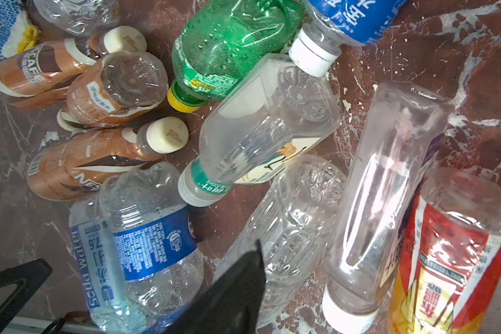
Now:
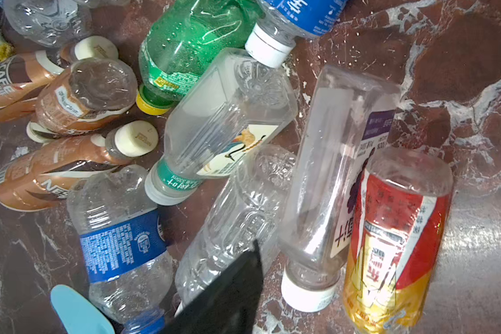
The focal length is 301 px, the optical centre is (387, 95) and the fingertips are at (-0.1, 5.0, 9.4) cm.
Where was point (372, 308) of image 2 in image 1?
out of view
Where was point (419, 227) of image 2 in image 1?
[482, 267]
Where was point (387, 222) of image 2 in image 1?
[446, 258]
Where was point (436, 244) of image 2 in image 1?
[495, 281]
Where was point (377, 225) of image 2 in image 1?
[434, 260]
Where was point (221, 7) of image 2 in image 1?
[262, 9]
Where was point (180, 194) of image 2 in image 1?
[213, 197]
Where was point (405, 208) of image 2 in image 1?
[468, 245]
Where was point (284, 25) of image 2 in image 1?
[331, 33]
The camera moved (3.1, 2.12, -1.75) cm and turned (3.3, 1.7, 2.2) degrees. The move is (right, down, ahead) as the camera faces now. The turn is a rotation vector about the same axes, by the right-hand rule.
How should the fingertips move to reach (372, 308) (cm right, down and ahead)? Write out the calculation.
Match in image 1: out of view, so can't triangulate
Depth by eye ≈ 18.1 cm
Right of the camera ≈ -0.9 cm
Down from the camera ≈ 12.0 cm
Offset = (right, down, depth) - fingertips = (-0.9, 12.0, 18.1) - (-0.1, 5.0, 9.4) = (-0.8, 7.0, 8.7) cm
Between the fingers? no
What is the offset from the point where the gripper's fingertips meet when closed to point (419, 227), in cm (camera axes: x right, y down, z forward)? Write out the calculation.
Match in image 1: (482, 267)
Lens distortion: small
Corrected for the turn = (482, 267) rotated by (-3.3, -1.7, -2.2) degrees = (482, 285)
Parallax in x = 482 - 419 = 63 px
Pixels from centre = 482 - 387 = 95 px
Depth = (focal length × move right - pixels from centre × move ahead) / parallax = (301 × 3.1 - 95 × (-1.75)) / 63 = (933.1 - (-166.25)) / 63 = 1099.35 / 63 = 17.4 cm
Right of the camera ≈ 1.9 cm
Down from the camera ≈ 7.2 cm
Offset = (right, down, depth) - fingertips = (1.9, 7.2, 17.4) - (-0.1, 5.0, 9.4) = (2.0, 2.2, 8.0) cm
Between the fingers? no
